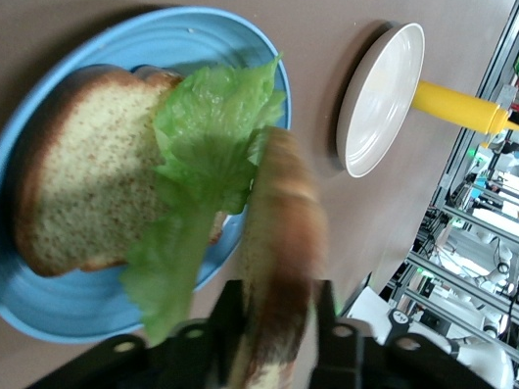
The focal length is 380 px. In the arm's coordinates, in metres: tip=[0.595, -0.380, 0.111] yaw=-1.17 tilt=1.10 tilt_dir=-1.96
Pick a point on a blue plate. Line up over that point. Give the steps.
Blue plate: at (74, 308)
Where the gripper would land: (193, 241)
Error right in the picture ~ -0.053 m
Error up in the picture ~ -0.041 m
Picture right, in the arm's axes = (cos(yaw), sin(yaw)) = (cos(-1.17), sin(-1.17)) = (0.390, -0.921)
Picture up, in the arm's axes = (-sin(yaw), cos(yaw)) = (0.921, 0.390)
Move = error right * picture right + error up * picture up = -0.053 * (0.390, -0.921) + (-0.041) * (0.921, 0.390) = (-0.058, 0.033) m
New position = tip + move = (0.595, -0.380) + (-0.058, 0.033) = (0.537, -0.347) m
Distance to move = sqrt((-0.058)**2 + 0.033**2) = 0.067 m
Lined up before the move (within 0.02 m)? 0.067 >= 0.02, so no
